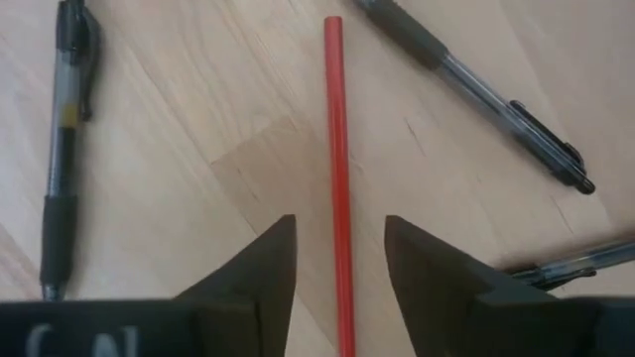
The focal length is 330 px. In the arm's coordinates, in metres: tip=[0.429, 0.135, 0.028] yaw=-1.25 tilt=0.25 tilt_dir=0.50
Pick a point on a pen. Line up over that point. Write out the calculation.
Pen: at (77, 26)
Where the gripper would land: (344, 210)
Gap right in the image: about -0.108 m
Gap up in the image: about 0.076 m
Image right, in the arm's axes = (cos(yaw), sin(yaw)) = (cos(-1.25), sin(-1.25)) = (0.315, -0.949)
Image up, in the arm's axes = (-sin(yaw), cos(yaw)) = (0.949, 0.315)
Move = gap right * image right + gap up * image up = -0.108 * (0.315, -0.949) + 0.076 * (0.949, 0.315) = (0.038, 0.126) m
Goal = tip + move = (0.429, 0.135) + (0.038, 0.126) = (0.467, 0.261) m
Distance to move = sqrt(0.038^2 + 0.126^2) = 0.132 m
Lined up before moving (within 0.02 m)? 0.132 >= 0.02, so no
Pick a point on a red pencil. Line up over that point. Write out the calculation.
Red pencil: at (338, 130)
Where the gripper would land: (344, 210)
Gap right in the image: about -0.003 m
Gap up in the image: about 0.035 m
Image right, in the arm's axes = (cos(yaw), sin(yaw)) = (cos(-1.25), sin(-1.25)) = (0.315, -0.949)
Image up, in the arm's axes = (-sin(yaw), cos(yaw)) = (0.949, 0.315)
Move = gap right * image right + gap up * image up = -0.003 * (0.315, -0.949) + 0.035 * (0.949, 0.315) = (0.032, 0.014) m
Goal = tip + move = (0.429, 0.135) + (0.032, 0.014) = (0.461, 0.149) m
Distance to move = sqrt(0.032^2 + 0.014^2) = 0.035 m
Lined up before moving (within 0.02 m)? 0.035 >= 0.02, so no
